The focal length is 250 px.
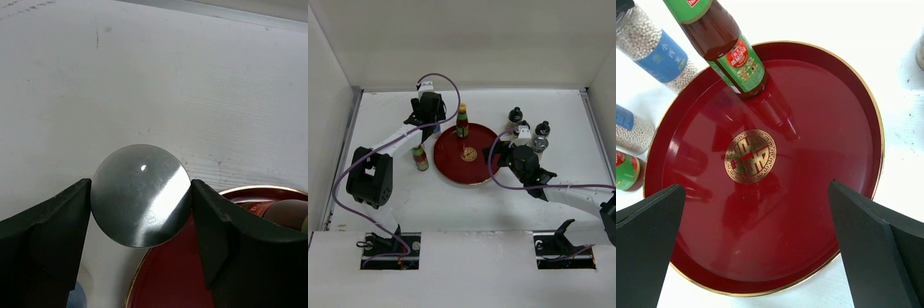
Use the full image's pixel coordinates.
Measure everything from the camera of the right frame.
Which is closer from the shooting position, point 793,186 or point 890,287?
point 890,287

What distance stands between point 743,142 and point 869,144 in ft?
0.487

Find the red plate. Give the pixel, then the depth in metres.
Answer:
[814, 192], 0.263 metres

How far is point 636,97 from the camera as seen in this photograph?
1.478ft

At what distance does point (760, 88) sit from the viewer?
0.326 meters

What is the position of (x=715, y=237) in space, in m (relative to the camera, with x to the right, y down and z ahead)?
(-0.063, 0.098, 0.291)

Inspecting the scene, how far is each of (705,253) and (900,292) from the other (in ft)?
0.840

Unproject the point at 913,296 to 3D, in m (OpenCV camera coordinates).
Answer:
(0.040, 0.039, 0.069)

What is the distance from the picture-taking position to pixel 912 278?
0.215 ft

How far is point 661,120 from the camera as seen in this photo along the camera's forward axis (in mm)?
359

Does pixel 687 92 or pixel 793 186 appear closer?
pixel 793 186

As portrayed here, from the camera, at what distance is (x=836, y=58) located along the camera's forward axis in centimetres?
28.0

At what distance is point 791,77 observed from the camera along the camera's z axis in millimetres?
323

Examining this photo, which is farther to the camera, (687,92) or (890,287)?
(687,92)

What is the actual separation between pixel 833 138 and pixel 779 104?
0.084 metres

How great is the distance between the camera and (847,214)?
4.54 inches

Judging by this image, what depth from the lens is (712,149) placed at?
0.336 metres

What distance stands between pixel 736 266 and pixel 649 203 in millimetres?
193
